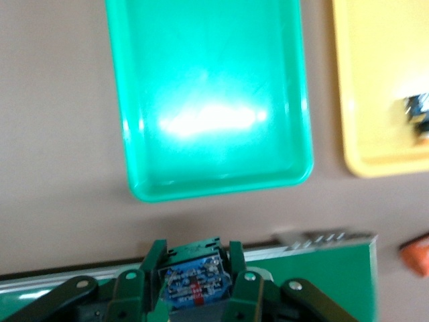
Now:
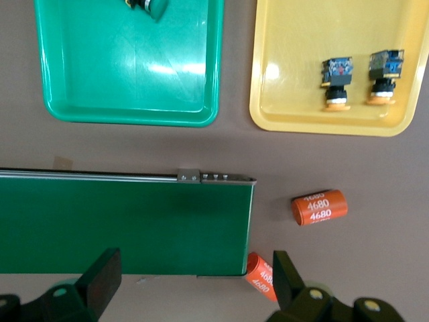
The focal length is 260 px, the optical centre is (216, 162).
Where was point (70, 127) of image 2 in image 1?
[154, 208]
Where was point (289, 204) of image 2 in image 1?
[397, 252]
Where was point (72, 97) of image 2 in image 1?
[155, 175]
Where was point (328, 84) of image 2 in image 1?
[421, 118]
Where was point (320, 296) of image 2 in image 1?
on the gripper
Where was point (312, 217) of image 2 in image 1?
out of view
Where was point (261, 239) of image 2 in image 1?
hidden
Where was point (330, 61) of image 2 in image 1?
[419, 96]
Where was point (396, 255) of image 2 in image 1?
out of view
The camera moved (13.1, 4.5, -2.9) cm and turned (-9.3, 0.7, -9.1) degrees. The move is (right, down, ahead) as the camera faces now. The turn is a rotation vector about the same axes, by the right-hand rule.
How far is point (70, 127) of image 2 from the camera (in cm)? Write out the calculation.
Same point in image 1: (154, 208)
Lens distortion: small
With the camera's turn undone = (154, 208) rotated by (9.3, -0.7, 9.1) degrees = (148, 155)
Disparity in x = 148 − 70 = 78 px
Pixels from centre = 148 − 216 = -68 px
Depth = (focal length × move right − pixels from centre × move ahead) ÷ disparity = (260 × 13.1 − (-68) × (-2.9)) ÷ 78 = (3406 − 197.2) ÷ 78 = 3208.8 ÷ 78 = 41.1 cm
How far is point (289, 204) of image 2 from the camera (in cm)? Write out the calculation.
Same point in image 1: (397, 252)
Lens distortion: small
With the camera's turn undone = (397, 252) rotated by (9.3, -0.7, 9.1) degrees = (371, 232)
Disparity in x = 371 − 289 = 82 px
Pixels from centre = 371 − 216 = 155 px
Depth = (focal length × move right − pixels from centre × move ahead) ÷ disparity = (260 × 13.1 − 155 × (-2.9)) ÷ 82 = (3406 − (-449.5)) ÷ 82 = 3855.5 ÷ 82 = 47.0 cm
